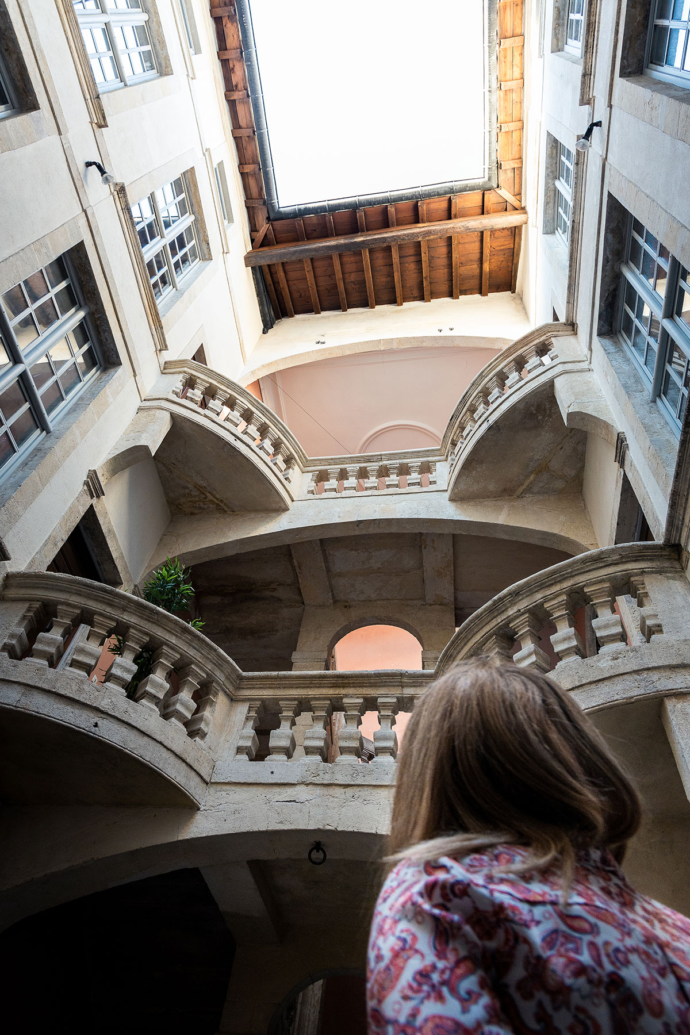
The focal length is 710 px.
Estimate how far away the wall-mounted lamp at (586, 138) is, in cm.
753.5
